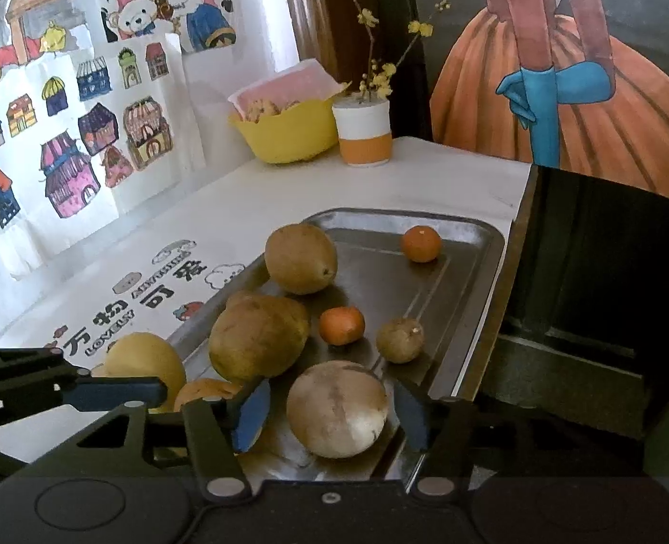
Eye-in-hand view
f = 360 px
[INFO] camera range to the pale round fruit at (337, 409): 14.7 cm
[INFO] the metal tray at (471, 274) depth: 26.3 cm
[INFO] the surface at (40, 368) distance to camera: 13.7 cm
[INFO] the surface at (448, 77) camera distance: 67.3 cm
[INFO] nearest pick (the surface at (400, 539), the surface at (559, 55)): the surface at (400, 539)
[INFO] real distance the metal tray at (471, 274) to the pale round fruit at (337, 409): 16.6 cm
